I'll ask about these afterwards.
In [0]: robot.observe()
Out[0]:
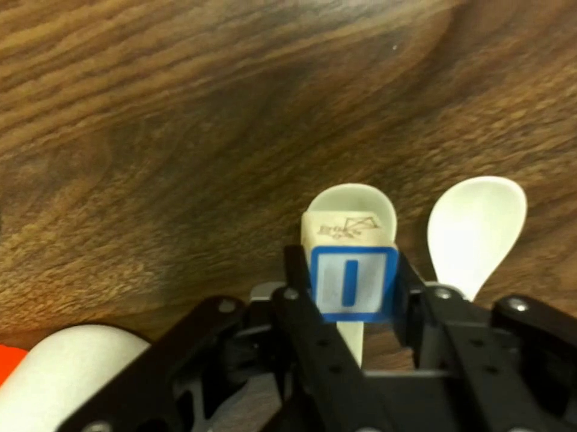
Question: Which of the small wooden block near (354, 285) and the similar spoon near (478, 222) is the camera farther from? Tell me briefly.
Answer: The similar spoon.

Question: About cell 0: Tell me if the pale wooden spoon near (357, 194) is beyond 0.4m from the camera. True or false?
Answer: False.

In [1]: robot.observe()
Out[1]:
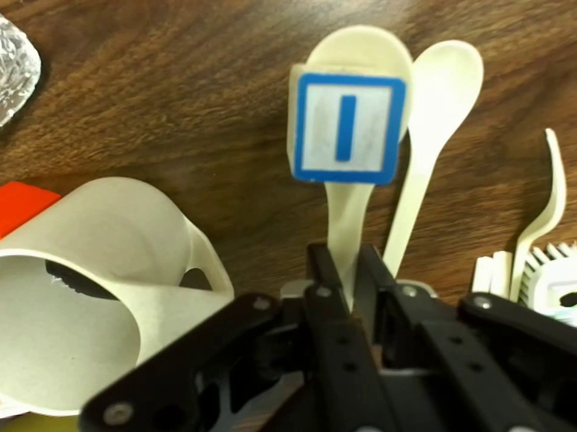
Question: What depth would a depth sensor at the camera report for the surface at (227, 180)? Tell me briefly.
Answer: 0.250m.

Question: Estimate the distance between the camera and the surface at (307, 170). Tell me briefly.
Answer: It's roughly 0.132m from the lens.

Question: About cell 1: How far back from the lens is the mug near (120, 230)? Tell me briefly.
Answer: About 0.190m from the camera.

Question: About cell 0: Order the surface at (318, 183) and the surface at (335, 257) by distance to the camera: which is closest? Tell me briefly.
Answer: The surface at (335, 257) is nearer.

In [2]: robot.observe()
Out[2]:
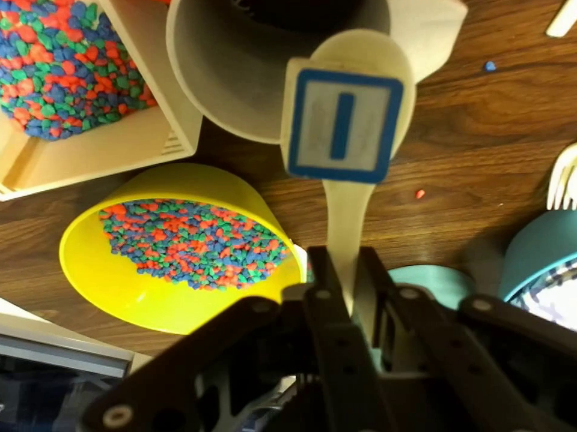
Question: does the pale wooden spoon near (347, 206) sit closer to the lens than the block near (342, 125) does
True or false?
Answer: False.

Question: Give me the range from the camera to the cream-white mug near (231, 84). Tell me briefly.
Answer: I'd estimate 0.189m.

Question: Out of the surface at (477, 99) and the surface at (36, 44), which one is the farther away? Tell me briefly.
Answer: The surface at (477, 99) is farther.

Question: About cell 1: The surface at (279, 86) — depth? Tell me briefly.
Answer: 0.231m or so.

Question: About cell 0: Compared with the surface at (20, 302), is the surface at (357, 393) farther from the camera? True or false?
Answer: False.

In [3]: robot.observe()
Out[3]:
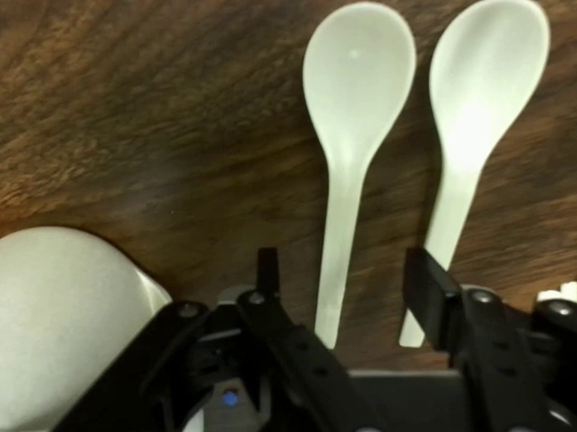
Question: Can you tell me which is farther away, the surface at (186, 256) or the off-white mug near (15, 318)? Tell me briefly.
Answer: The surface at (186, 256) is the farther one.

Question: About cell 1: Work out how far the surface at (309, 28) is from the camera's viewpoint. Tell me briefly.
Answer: 0.220m.

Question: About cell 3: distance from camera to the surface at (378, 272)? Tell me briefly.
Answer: Depth: 0.195m.

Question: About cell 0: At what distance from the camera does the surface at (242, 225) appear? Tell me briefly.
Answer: Roughly 0.189m from the viewpoint.

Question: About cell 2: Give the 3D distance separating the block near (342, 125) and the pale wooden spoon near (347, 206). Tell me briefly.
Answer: About 0.037m apart.

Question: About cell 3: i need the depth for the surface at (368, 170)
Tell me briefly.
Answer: Close to 0.174m.

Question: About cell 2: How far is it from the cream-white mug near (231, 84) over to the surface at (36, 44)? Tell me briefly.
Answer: About 0.137m apart.

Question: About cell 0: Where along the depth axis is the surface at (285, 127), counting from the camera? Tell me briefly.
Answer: Estimated at 0.174m.

